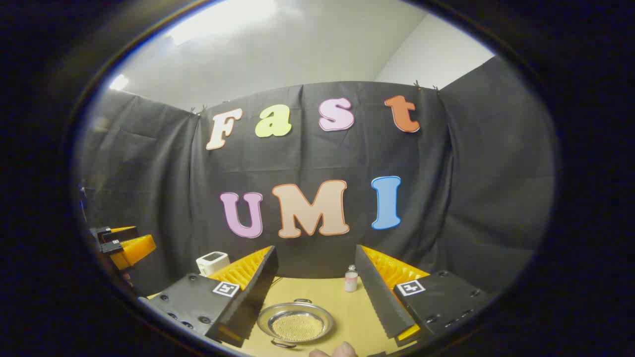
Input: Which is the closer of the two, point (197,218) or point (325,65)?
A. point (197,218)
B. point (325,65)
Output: A.
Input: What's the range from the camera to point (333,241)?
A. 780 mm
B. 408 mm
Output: A.
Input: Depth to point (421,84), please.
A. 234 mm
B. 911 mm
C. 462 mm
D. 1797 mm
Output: B.
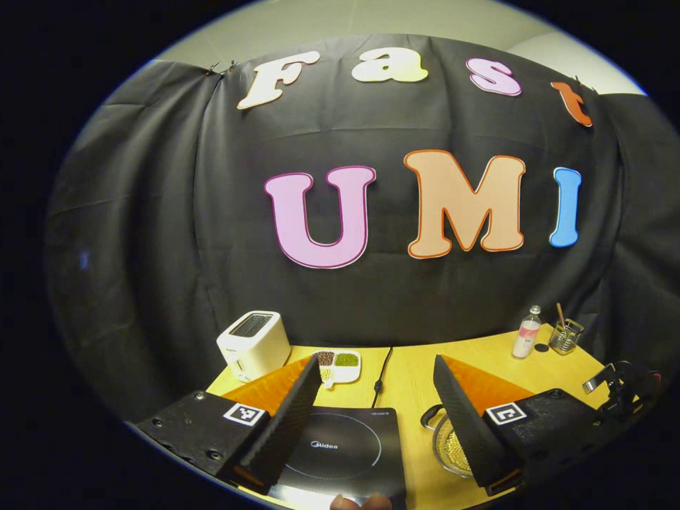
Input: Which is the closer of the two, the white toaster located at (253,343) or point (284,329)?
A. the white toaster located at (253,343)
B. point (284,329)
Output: A.
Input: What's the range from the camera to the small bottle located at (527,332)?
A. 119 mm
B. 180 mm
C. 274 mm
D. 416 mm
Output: D.
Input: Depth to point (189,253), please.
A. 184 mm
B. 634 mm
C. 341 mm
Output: B.
